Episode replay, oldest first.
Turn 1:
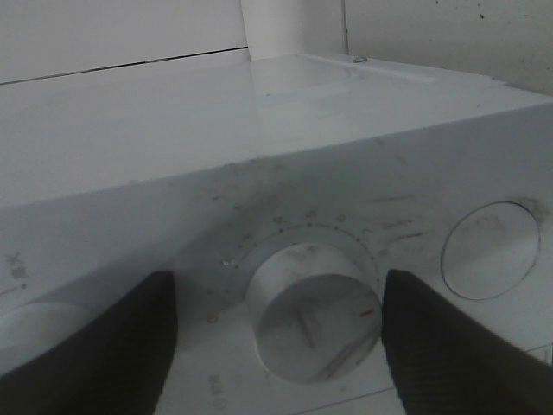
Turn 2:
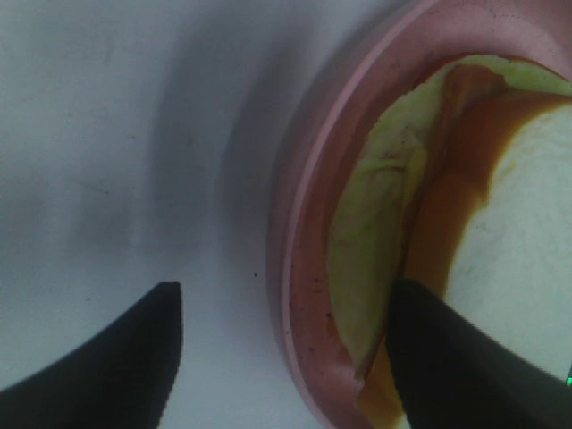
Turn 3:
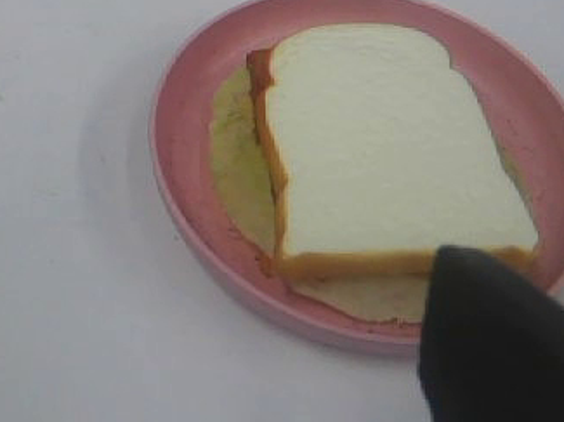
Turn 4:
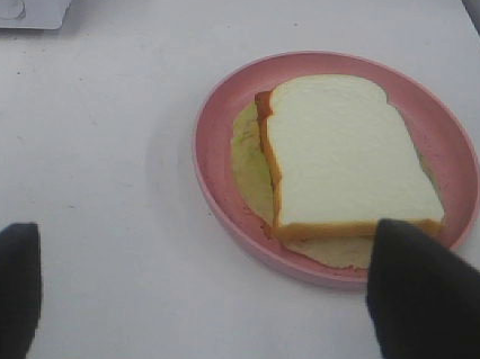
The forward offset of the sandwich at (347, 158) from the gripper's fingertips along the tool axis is 25 centimetres.
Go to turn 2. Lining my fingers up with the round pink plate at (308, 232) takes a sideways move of 1 centimetre to the right.
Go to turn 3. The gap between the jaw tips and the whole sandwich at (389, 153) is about 28 centimetres.
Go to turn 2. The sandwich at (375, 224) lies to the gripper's right.
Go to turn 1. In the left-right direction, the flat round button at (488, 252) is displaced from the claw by 7 centimetres to the right.
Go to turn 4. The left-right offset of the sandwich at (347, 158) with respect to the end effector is 10 centimetres to the right.
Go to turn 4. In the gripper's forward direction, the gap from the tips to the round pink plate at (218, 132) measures 31 centimetres.
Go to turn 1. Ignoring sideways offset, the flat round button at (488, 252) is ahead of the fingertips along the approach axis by 2 centimetres.
